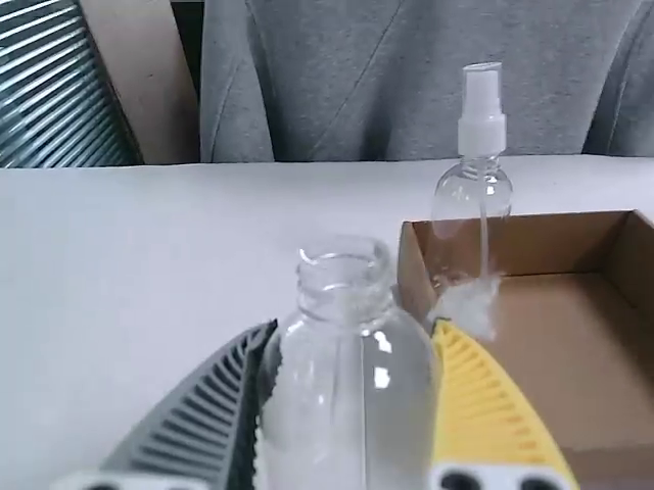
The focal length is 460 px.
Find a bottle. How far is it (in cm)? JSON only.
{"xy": [348, 375], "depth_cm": 10.2}
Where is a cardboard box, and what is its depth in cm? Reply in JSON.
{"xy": [573, 342], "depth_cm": 27.6}
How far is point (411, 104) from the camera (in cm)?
42.6
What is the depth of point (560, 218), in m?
0.297
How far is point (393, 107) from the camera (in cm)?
43.3
